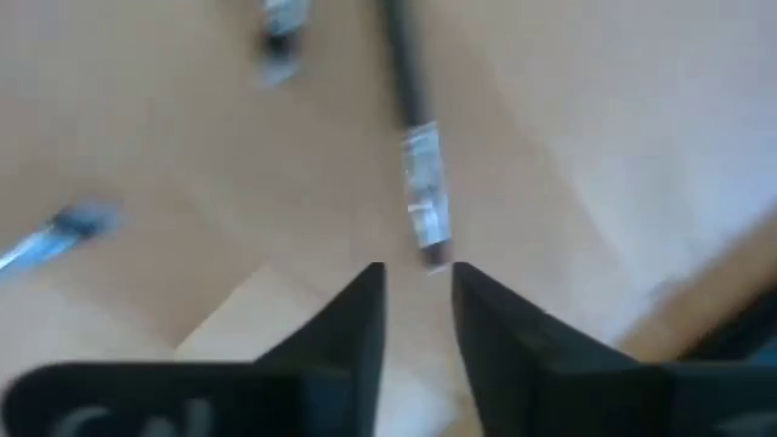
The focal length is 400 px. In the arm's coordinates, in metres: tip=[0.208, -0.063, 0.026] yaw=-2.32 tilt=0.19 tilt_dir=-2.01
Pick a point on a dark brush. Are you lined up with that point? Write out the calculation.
Dark brush: pixel (421, 194)
Spot straight below the gripper: (399, 239)
Offset right in the image ≈ 0.008 m
Offset up in the image ≈ 0.017 m
Image right, in the arm's axes = (cos(yaw), sin(yaw)) = (cos(-2.32), sin(-2.32)) = (-0.681, -0.732)
Image up, in the arm's axes = (-sin(yaw), cos(yaw)) = (0.732, -0.681)
Move = offset right × image right + offset up × image up = 0.008 × (-0.681, -0.732) + 0.017 × (0.732, -0.681) = (0.007, -0.017) m
Goal = tip + move = (0.208, -0.063) + (0.007, -0.017) = (0.215, -0.080) m
Length of the move = √(0.007² + (-0.017)²) = 0.018 m
Lined up (within 0.02 m)? 0.018 < 0.02, so yes
